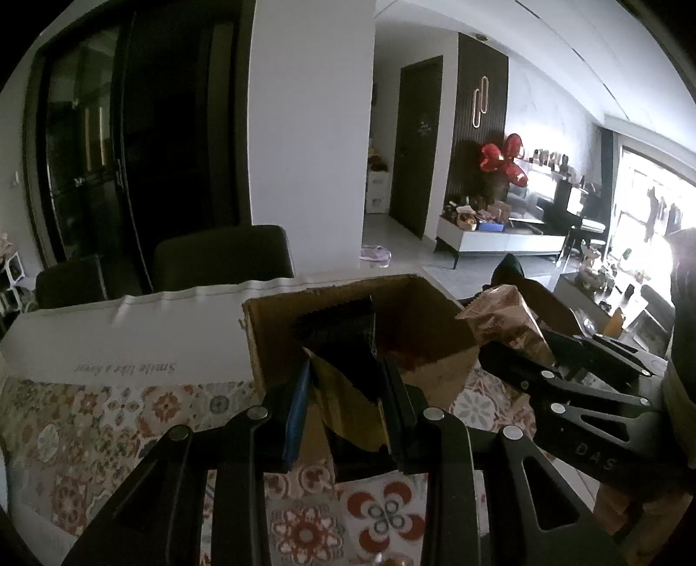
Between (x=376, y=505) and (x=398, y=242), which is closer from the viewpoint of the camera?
(x=376, y=505)

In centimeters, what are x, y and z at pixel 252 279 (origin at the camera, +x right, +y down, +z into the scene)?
(-22.6, -4.0, 63.0)

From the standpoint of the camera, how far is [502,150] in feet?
6.761

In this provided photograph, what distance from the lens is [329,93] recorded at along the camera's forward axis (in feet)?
3.246

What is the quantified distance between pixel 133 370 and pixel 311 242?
1.160 meters

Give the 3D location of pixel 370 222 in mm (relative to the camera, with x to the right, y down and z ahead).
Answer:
(317, -912, 3236)

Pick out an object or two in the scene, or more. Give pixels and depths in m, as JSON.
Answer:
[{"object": "white low cabinet", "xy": [500, 242], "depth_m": 2.246}]

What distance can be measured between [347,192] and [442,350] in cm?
116.4

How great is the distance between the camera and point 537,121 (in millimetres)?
1942

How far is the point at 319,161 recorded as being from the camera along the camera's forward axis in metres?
1.179

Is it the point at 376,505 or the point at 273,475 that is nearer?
the point at 376,505

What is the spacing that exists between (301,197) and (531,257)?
2.932 m

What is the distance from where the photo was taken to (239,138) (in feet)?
3.275

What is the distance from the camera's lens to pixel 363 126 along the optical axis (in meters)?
1.131

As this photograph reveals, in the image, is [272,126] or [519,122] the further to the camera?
[519,122]

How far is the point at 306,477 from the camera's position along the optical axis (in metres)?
0.258

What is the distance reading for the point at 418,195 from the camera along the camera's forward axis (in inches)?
108.80

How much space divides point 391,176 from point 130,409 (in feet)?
11.682
